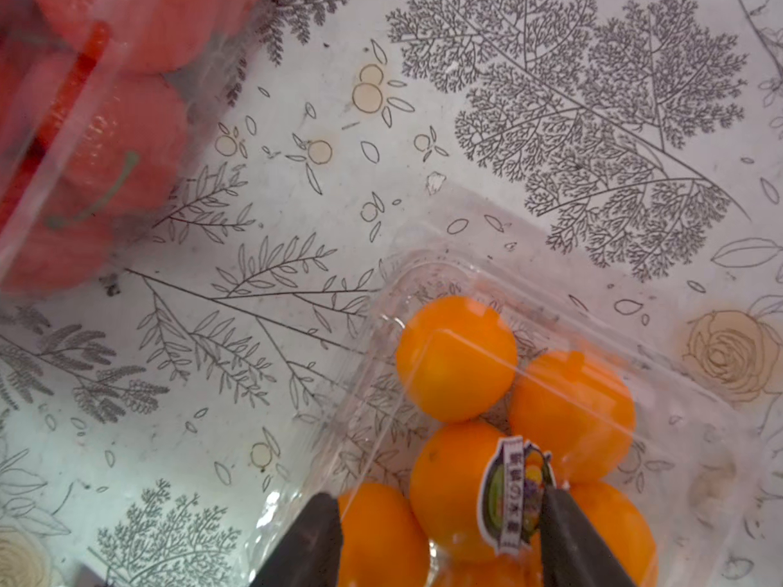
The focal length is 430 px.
Input: The gripper must shift which way to line up with the sticker, left or right?
A. right
B. left
Output: A. right
Input: Straight-line distance, gripper fingertips to the small orange box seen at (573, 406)?
A. 0.083 m
B. 0.043 m
Output: B. 0.043 m
Input: What is the distance between the camera and the sticker?
A. 0.062 m
B. 0.096 m
Output: B. 0.096 m
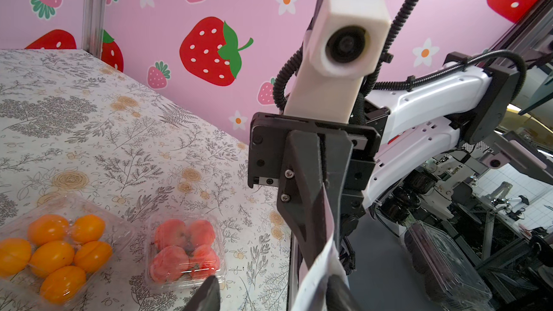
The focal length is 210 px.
Input: The gripper must shift which way to line up with the small peach-pink box seen at (184, 250), left or right?
A. left
B. right
Output: A. left
Input: Straight-line distance, gripper fingertips to the sheet seen at (315, 290)?
A. 0.021 m
B. 0.042 m
Output: A. 0.021 m
Input: What is the distance between the camera and the small peach-pink box seen at (184, 250)?
A. 0.495 m
B. 0.082 m
C. 0.272 m
D. 0.149 m
Output: C. 0.272 m
